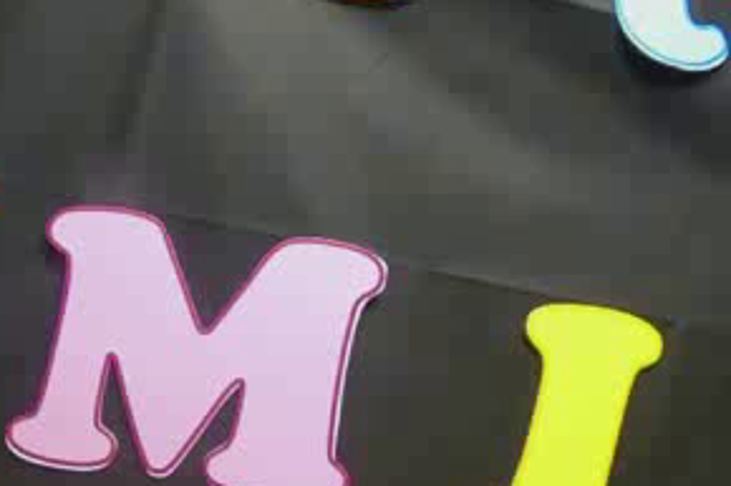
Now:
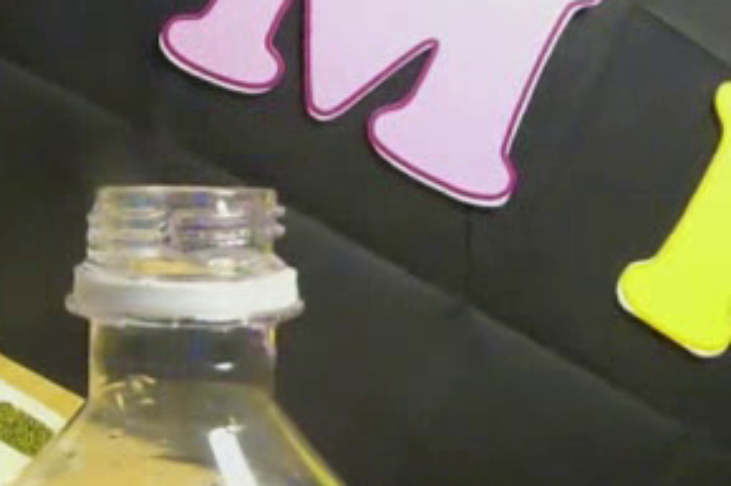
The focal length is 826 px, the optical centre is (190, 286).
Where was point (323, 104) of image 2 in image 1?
[159, 464]
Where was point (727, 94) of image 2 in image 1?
[538, 320]
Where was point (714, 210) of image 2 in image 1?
[556, 429]
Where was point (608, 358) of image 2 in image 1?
out of view
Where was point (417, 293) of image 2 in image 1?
out of view
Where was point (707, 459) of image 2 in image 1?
out of view
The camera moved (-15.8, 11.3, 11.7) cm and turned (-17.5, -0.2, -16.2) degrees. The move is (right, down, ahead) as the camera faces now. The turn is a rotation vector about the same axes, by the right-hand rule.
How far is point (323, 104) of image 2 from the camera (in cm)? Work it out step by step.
Match in image 1: (159, 464)
Lens distortion: too large to triangulate
Estimated depth ≈ 69.5 cm
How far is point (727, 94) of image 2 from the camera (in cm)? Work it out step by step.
Match in image 1: (538, 320)
Lens distortion: too large to triangulate
Estimated depth ≈ 65.4 cm
